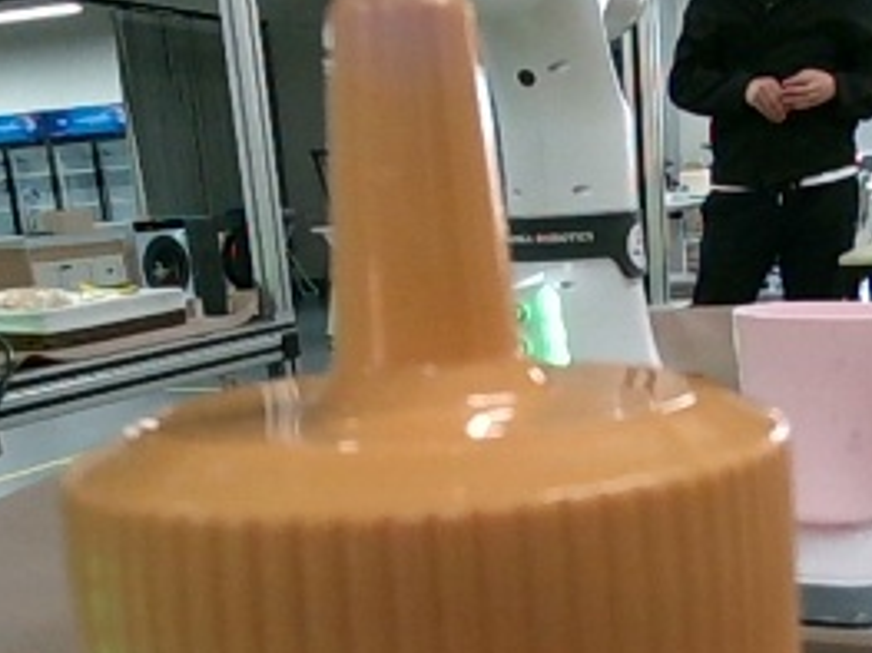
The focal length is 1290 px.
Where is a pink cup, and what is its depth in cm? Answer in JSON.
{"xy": [833, 366], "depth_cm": 48.5}
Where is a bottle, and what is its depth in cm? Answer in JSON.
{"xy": [442, 644], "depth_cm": 8.3}
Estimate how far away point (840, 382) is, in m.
0.488
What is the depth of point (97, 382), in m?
1.636
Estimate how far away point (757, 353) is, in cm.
50.1
